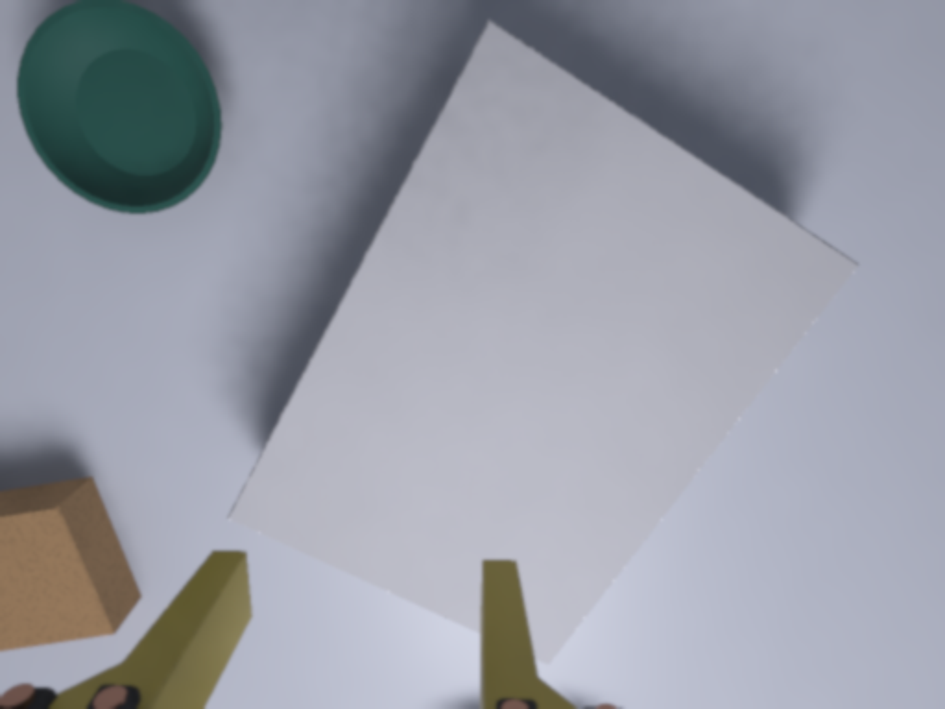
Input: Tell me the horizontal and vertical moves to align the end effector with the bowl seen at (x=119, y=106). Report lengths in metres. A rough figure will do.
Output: left 0.12, up 0.12
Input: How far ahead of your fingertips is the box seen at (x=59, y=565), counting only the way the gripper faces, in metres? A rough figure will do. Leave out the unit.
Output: 0.12
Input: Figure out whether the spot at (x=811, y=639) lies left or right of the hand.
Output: right
